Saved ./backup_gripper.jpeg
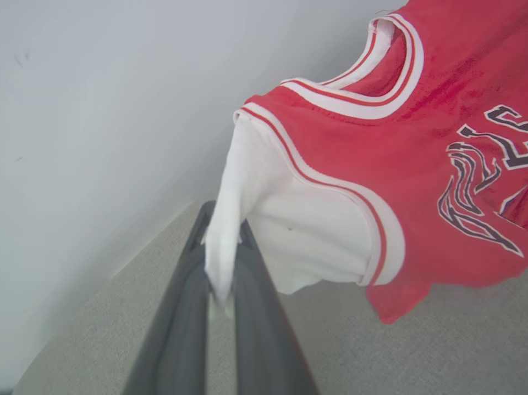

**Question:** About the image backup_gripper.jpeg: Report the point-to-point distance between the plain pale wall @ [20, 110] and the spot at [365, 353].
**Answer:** Approximately 50.1 cm.

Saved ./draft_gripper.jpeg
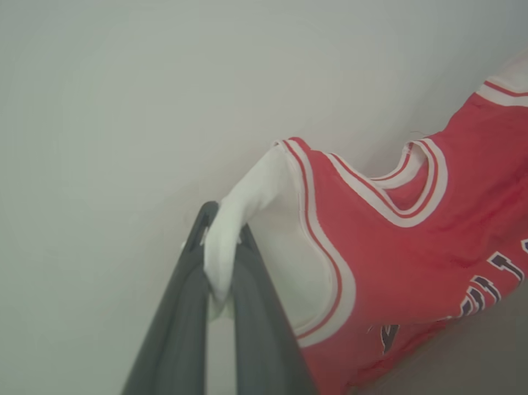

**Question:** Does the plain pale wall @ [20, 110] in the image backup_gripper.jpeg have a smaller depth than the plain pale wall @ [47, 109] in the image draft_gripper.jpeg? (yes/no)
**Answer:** No.

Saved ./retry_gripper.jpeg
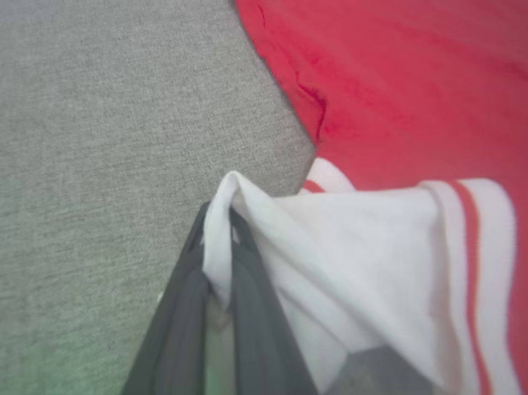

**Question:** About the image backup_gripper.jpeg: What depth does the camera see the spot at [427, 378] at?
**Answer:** Approximately 24.5 cm.

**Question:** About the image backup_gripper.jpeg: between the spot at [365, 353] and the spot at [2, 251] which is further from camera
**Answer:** The spot at [2, 251].

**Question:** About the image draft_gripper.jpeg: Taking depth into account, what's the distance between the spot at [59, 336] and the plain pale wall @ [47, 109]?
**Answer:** Approximately 26.3 cm.

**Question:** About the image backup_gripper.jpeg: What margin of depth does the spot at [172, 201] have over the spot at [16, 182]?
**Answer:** Approximately 21.4 cm.

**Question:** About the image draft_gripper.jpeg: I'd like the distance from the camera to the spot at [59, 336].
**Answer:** Approximately 29.2 cm.

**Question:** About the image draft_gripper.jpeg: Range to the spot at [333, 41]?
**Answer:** Approximately 28.1 cm.

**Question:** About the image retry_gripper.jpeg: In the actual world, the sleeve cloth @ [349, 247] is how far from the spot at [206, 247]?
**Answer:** Approximately 5.0 cm.

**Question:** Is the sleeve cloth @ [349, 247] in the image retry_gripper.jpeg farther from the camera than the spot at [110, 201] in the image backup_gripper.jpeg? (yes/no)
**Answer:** No.

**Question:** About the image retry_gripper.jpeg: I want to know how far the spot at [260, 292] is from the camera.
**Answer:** Approximately 6.8 cm.

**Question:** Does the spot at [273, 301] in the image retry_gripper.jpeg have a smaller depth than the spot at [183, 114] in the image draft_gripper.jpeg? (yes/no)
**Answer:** Yes.

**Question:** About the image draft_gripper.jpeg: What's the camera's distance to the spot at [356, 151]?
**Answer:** Approximately 33.8 cm.

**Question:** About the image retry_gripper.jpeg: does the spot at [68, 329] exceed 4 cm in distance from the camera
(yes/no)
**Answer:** Yes.

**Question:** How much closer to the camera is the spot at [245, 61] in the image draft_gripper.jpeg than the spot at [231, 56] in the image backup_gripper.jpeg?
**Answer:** 19.8 cm.

